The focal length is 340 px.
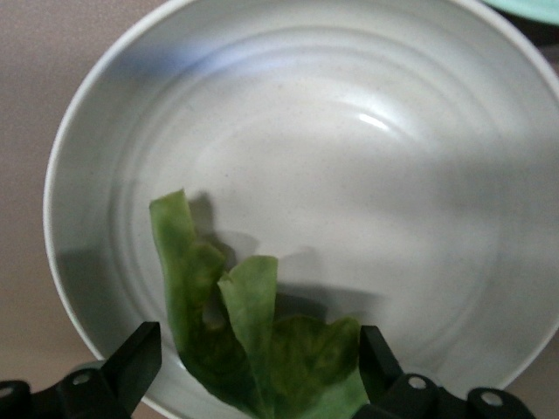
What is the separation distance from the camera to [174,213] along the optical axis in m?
0.126

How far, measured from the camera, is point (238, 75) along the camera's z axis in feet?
0.377

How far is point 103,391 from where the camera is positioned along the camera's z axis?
0.333ft

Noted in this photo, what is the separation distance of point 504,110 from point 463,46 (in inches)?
1.02

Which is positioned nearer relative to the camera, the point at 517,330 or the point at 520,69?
the point at 520,69

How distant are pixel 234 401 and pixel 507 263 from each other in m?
0.120

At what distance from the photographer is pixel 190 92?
4.60 inches

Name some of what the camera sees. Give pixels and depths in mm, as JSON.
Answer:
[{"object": "beige plate", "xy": [367, 175], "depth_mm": 129}, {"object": "lettuce", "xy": [248, 336], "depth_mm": 119}]

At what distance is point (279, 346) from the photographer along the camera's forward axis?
0.138 metres

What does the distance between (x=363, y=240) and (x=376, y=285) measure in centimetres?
2.2

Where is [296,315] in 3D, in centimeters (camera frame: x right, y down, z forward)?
(0.6, 4.5, 15.0)

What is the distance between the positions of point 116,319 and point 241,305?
2.60 inches

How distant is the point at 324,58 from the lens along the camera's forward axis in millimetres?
112

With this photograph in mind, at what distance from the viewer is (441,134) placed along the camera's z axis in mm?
120

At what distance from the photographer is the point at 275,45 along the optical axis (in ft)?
0.361

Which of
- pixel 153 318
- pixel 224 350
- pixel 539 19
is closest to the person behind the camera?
pixel 539 19

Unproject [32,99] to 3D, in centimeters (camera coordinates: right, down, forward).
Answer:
(-9.8, -4.5, 13.2)

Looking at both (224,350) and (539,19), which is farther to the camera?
(224,350)
